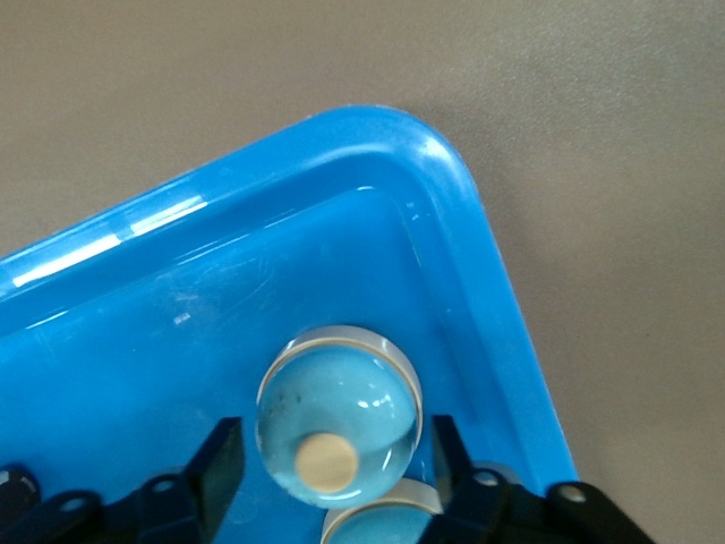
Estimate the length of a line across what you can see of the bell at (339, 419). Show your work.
Real size ≈ 6.4 cm
Edge pixels: (339, 325), (339, 509)
Size in the image = 509 − 325 = 184 px
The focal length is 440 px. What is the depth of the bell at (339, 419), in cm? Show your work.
Depth = focal length × real size / size in the image = 440 × 6.4 / 184 = 15.3 cm
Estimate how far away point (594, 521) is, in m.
0.093
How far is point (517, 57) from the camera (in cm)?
15.2
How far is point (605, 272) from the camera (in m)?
0.164
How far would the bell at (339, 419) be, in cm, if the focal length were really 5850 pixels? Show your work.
Depth = focal length × real size / size in the image = 5850 × 6.4 / 184 = 203.5 cm
